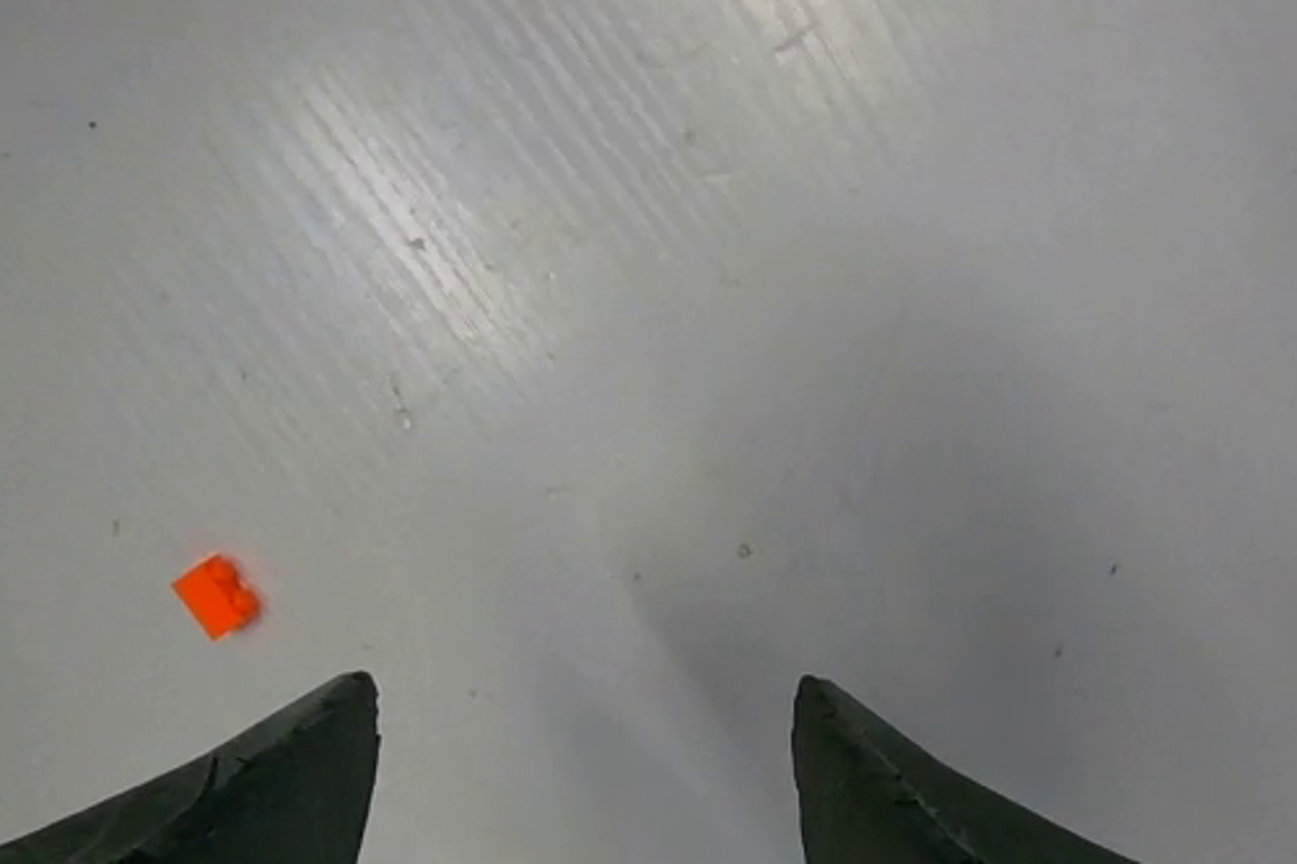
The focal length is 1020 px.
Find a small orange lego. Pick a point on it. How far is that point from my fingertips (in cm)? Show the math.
Where the fingertips would meet: pixel (580, 700), depth ≈ 14.9 cm
Small orange lego: pixel (214, 590), depth ≈ 22.6 cm
Forward = object depth - fingertip depth = 22.6 - 14.9 = 7.7 cm
Right of the fingertips ≈ -8.4 cm
Down from the fingertips ≈ -1.5 cm
Distance = sqrt(forward^2 + right^2 + down^2) = sqrt(7.7^2 + (-8.4)^2 + (-1.5)^2) = 11.5 cm
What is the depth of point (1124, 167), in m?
0.171
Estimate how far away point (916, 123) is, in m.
0.174
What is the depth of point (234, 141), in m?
0.197
